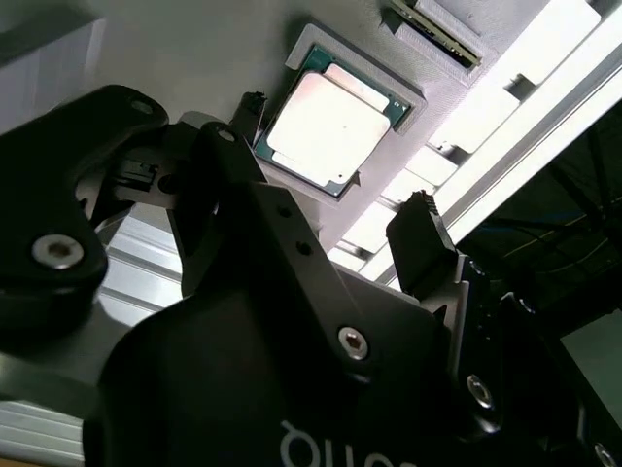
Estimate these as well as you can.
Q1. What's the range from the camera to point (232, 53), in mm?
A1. 155 mm

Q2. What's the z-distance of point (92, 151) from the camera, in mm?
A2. 80 mm

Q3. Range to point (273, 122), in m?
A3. 0.160 m

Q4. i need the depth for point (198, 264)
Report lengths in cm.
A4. 10.5 cm

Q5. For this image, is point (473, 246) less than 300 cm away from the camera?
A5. yep

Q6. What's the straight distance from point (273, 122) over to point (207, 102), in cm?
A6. 3.3 cm

